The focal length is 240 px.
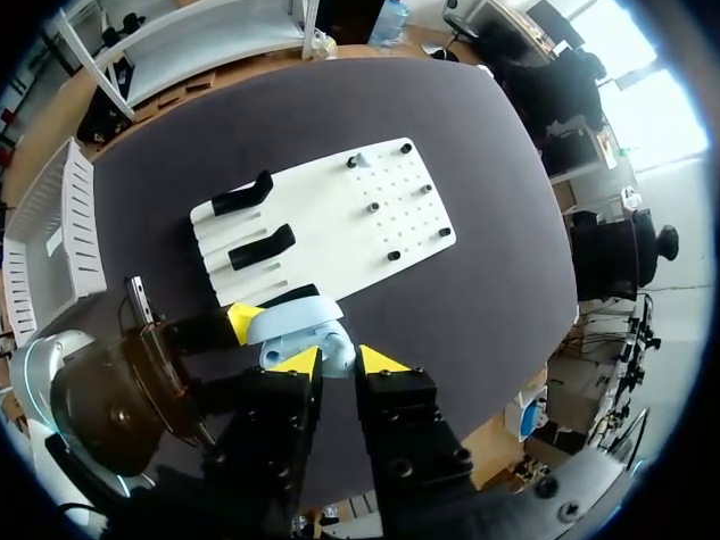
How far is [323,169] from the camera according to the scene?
0.854ft

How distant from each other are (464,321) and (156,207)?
1.432ft

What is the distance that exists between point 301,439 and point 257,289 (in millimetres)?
203

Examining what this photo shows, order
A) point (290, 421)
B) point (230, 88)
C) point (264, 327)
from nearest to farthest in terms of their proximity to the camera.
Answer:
point (290, 421) < point (264, 327) < point (230, 88)

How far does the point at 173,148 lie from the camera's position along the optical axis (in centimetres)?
21.4

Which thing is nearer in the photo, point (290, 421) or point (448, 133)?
point (290, 421)

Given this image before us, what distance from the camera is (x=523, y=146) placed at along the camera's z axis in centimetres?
38.5

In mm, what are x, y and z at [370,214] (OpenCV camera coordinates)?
(12, -64, 274)

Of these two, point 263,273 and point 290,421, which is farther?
point 263,273

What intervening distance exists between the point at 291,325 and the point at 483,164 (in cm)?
39.3

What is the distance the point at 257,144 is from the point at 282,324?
0.247 m

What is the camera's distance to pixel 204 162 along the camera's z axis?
228mm

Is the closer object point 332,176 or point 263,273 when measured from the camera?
point 263,273

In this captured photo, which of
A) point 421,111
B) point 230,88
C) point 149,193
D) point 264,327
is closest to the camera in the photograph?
point 264,327

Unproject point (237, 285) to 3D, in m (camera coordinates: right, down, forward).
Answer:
(-0.129, 0.018, 0.231)

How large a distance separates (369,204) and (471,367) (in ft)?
0.920

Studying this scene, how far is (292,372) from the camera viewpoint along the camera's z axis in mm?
81

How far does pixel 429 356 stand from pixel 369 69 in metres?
0.447

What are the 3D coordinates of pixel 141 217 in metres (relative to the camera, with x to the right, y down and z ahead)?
(-0.272, -0.064, 0.203)

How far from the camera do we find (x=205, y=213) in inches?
8.75

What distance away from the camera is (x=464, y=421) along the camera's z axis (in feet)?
1.039

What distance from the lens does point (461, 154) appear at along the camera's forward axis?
0.325 meters

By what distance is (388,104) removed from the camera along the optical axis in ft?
0.970
